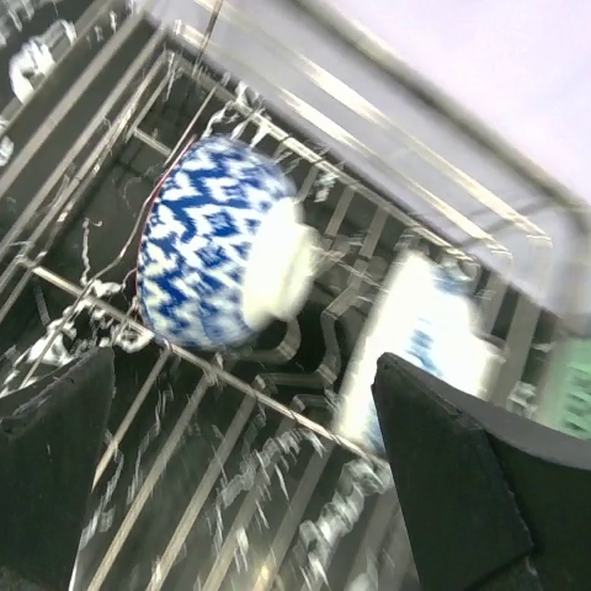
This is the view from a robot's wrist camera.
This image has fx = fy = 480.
Prompt: Please find the distance between the blue-and-white bowl near [228, 246] and the gripper's fingertips. Give it in centimeters. Return JSON.
Response: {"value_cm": 8}

Prompt: How much further along its pointing direction must the tool tip go to reach the level of the dish rack near [0, 270], in centimeters? Return JSON.
Response: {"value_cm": 13}

